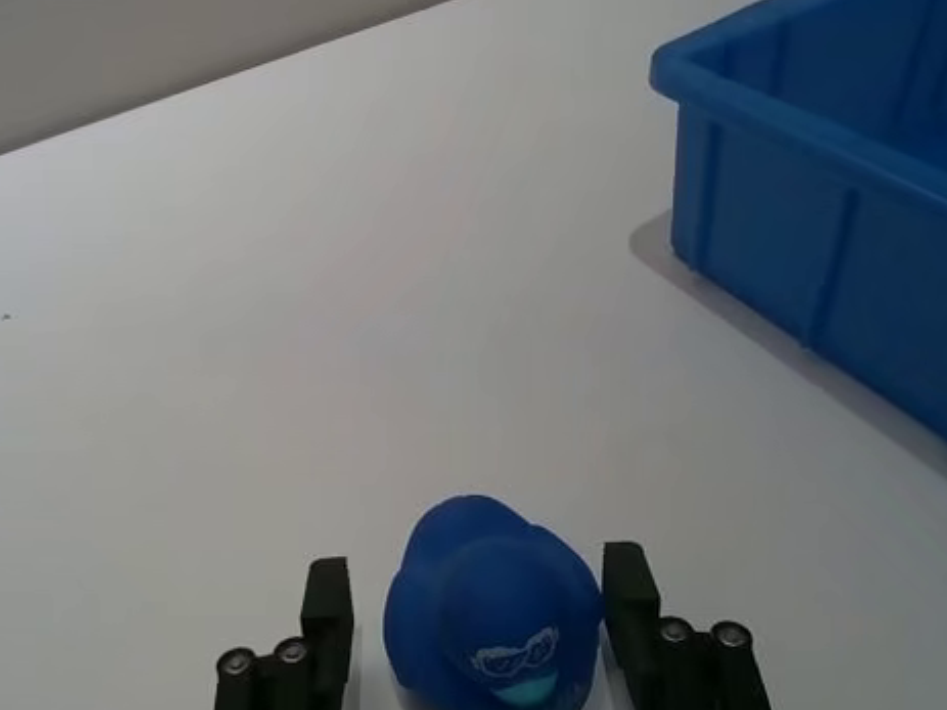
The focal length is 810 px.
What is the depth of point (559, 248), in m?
0.286
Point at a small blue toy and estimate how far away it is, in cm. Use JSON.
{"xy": [495, 618], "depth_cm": 14.4}
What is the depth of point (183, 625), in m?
0.193
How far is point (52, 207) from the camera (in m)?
0.342
